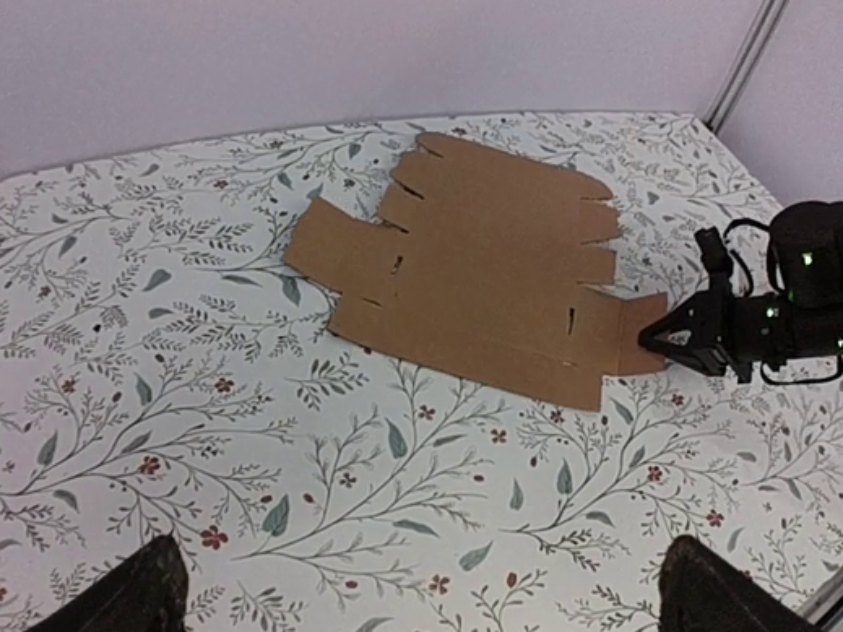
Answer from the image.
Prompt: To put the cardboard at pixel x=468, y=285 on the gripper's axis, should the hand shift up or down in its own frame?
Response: down

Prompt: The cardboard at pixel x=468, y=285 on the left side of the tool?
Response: no

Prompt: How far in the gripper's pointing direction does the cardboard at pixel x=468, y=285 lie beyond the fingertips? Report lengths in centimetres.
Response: 42.7

